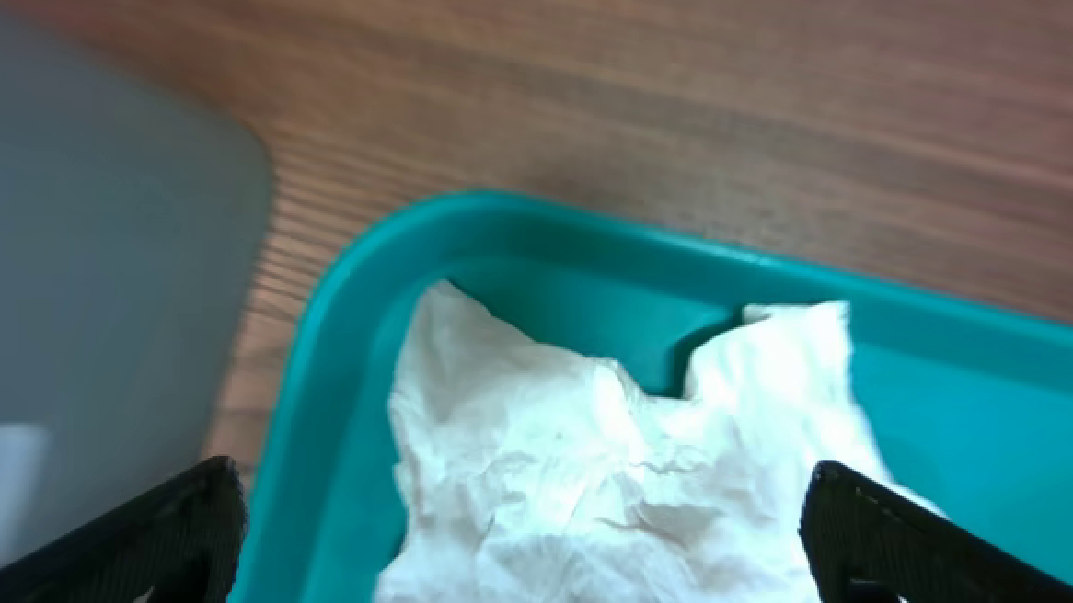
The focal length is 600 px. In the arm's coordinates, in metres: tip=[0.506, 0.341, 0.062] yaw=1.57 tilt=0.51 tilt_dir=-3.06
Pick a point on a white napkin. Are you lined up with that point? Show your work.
White napkin: pixel (597, 495)
Where the gripper would land: (531, 434)
Offset right in the image ≈ 0.016 m
Offset up in the image ≈ -0.014 m
Image right, in the arm's axes = (cos(yaw), sin(yaw)) = (cos(1.57), sin(1.57)) = (0.001, 1.000)
Image up, in the arm's axes = (-sin(yaw), cos(yaw)) = (-1.000, 0.001)
Move = offset right · image right + offset up · image up = 0.016 · (0.001, 1.000) + (-0.014) · (-1.000, 0.001) = (0.014, 0.016) m
New position = tip + move = (0.506, 0.341) + (0.014, 0.016) = (0.520, 0.357) m
Length of the move = √(0.014² + 0.016²) = 0.021 m
Lined up (within 0.02 m)? 0.021 ≥ 0.02, so no
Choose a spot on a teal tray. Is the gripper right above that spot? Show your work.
Teal tray: pixel (981, 379)
Where the gripper would land: (531, 434)
Offset right in the image ≈ 0.116 m
Offset up in the image ≈ 0.012 m
Image right, in the arm's axes = (cos(yaw), sin(yaw)) = (cos(1.57), sin(1.57)) = (0.001, 1.000)
Image up, in the arm's axes = (-sin(yaw), cos(yaw)) = (-1.000, 0.001)
Move = offset right · image right + offset up · image up = 0.116 · (0.001, 1.000) + 0.012 · (-1.000, 0.001) = (-0.012, 0.116) m
New position = tip + move = (0.506, 0.341) + (-0.012, 0.116) = (0.494, 0.457) m
Length of the move = √((-0.012)² + 0.116²) = 0.117 m
Lined up (within 0.02 m)? 0.117 ≥ 0.02, so no
